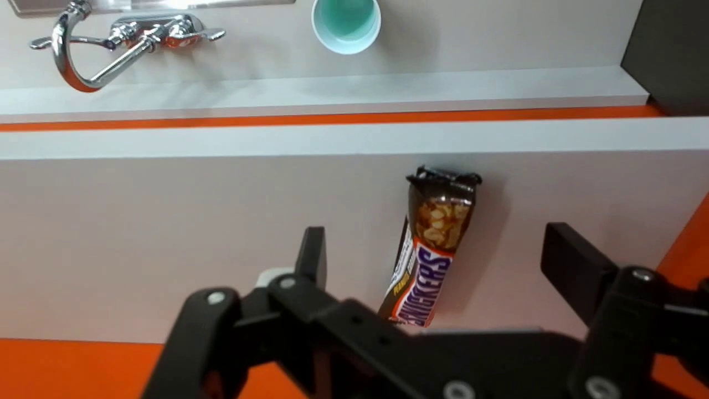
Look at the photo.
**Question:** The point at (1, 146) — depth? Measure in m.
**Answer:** 0.224

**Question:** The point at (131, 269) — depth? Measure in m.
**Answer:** 0.275

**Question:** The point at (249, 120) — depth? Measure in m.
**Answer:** 0.659

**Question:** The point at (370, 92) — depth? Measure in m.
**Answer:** 0.666

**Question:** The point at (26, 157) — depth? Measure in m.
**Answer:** 0.215

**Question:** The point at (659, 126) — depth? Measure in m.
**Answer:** 0.194

